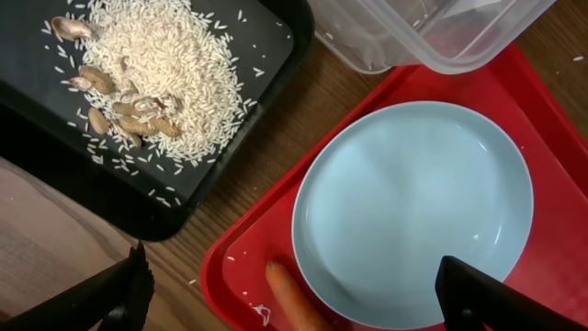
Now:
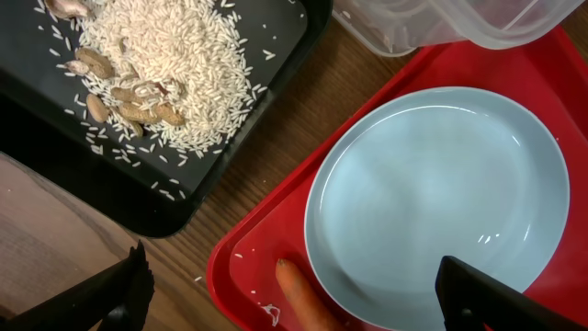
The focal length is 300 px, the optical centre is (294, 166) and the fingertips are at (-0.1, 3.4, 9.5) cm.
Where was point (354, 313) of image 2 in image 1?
[341, 312]
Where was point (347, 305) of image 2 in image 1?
[334, 305]
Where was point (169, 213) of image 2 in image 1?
[165, 219]
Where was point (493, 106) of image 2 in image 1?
[463, 118]
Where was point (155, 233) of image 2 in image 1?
[152, 237]
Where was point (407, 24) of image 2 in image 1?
[383, 45]
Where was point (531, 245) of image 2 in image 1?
[502, 246]
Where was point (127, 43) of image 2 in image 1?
[127, 62]
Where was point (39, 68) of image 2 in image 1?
[44, 84]
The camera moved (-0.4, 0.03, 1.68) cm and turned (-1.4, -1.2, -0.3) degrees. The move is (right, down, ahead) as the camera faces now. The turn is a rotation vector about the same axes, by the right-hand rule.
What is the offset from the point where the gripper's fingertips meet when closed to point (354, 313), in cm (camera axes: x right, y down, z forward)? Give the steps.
Same point in image 1: (341, 312)
Lens distortion: small
Without the rotation = (341, 312) rotated by (1.4, 1.2, 0.3) degrees = (346, 304)
Disparity in y = 304 − 313 = -9 px, too small to triangulate
Depth ≈ 22.8 cm
Right of the camera = (x − centre x) × depth ÷ focal length = (354 − 294) × 22.8 ÷ 300 = 4.6 cm
Down from the camera = (y − centre y) × depth ÷ focal length = (313 − 166) × 22.8 ÷ 300 = 11.2 cm
From the fingertips = (right, down, depth) − fingertips = (4.6, 11.2, 22.8) − (-0.1, 3.4, 9.5) = (4.7, 7.8, 13.3) cm
Would the fingertips close on that exact spot? no
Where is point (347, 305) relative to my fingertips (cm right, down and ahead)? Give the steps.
Same point in image 1: (334, 305)
Lens distortion: small
Without the rotation = (334, 305) rotated by (1.4, 1.2, 0.3) degrees = (339, 297)
Disparity in x = 339 − 347 = -8 px, too small to triangulate
Depth ≈ 22.8 cm
Right of the camera ≈ 4.1 cm
Down from the camera ≈ 10.7 cm
From the fingertips = (right, down, depth) − fingertips = (4.1, 10.7, 22.8) − (-0.1, 3.4, 9.5) = (4.2, 7.3, 13.3) cm
Would the fingertips close on that exact spot? no
